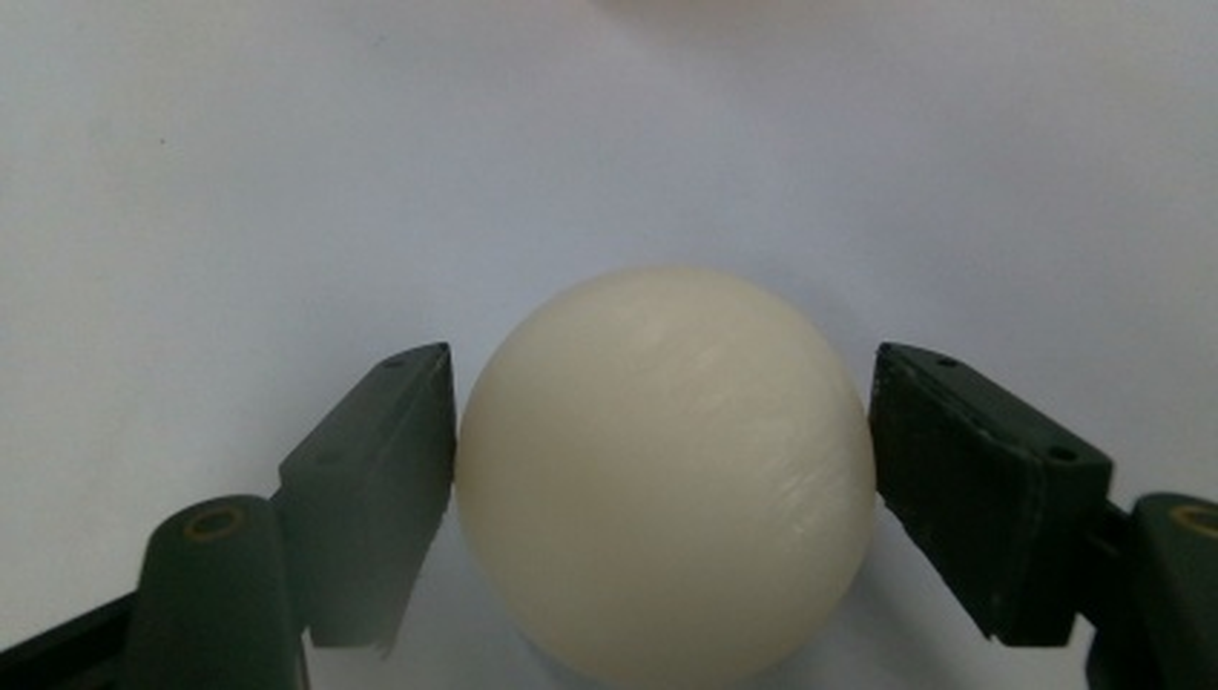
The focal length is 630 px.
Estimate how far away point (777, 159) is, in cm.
14.4
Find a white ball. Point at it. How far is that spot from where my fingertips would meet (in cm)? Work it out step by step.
Where the fingertips would meet: at (657, 381), depth ≈ 11.2 cm
White ball: at (665, 467), depth ≈ 8.0 cm
Ahead = object depth - fingertip depth = 8.0 - 11.2 = -3.2 cm
Right of the fingertips ≈ -0.2 cm
Down from the fingertips ≈ 0.9 cm
Distance = √(ahead² + right² + down²) = √((-3.2)² + (-0.2)² + 0.9²) = 3.3 cm
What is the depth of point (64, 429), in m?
0.145
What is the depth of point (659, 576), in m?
0.079
